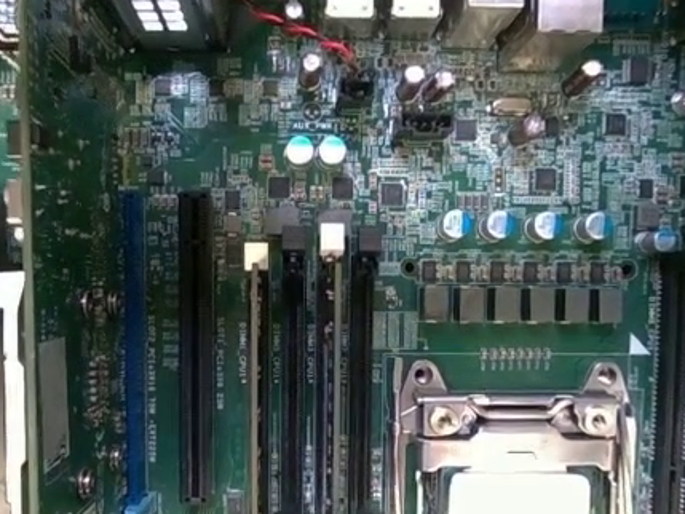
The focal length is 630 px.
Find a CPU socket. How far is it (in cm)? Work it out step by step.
Pixel: (516, 476)
Opposite edges: (392, 487), (634, 489)
Span in pixels = √((634 − 392)² + (489 − 487)²) = 242 px
Real span ≈ 7.3 cm
Distance from the camera = focal length × real span ÷ span in pixels = 630 × 7.3 ÷ 242 = 19.0 cm
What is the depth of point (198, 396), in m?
0.19
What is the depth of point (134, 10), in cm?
15.8
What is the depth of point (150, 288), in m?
0.19
